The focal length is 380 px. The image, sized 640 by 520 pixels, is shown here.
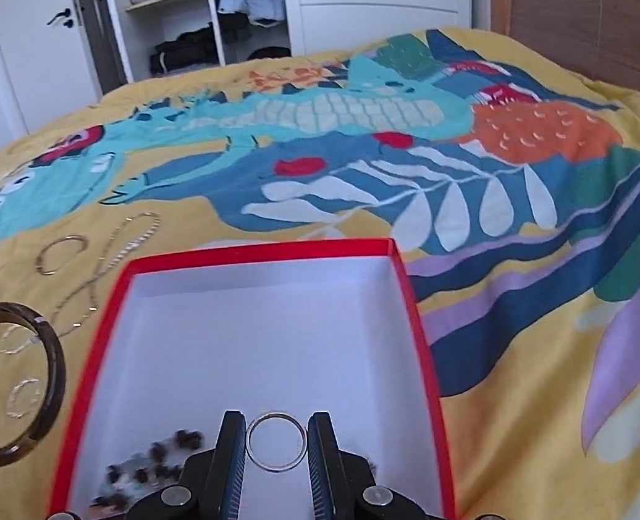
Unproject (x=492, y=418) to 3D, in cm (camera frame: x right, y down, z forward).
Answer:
(10.2, 8.6, 19.0)

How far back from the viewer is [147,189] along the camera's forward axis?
0.45 m

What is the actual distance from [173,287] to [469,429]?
0.24 metres

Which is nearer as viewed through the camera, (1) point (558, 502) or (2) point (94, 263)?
(1) point (558, 502)

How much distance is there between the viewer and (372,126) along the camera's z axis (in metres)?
0.55

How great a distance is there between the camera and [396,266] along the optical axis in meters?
0.26

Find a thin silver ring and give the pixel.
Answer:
(274, 464)

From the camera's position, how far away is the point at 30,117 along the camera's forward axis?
175.6 cm

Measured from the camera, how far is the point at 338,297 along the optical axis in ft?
0.93

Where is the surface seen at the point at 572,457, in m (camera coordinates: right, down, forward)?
(0.150, 0.102, 0.162)

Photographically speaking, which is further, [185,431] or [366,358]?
[366,358]

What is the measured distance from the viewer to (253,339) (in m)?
0.26

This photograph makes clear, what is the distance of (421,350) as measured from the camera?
0.21m

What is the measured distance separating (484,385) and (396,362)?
58 mm

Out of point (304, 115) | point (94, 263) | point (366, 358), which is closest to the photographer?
point (366, 358)

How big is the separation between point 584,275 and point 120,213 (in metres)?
0.48

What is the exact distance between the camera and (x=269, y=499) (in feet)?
0.57

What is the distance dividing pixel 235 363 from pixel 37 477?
0.16 m
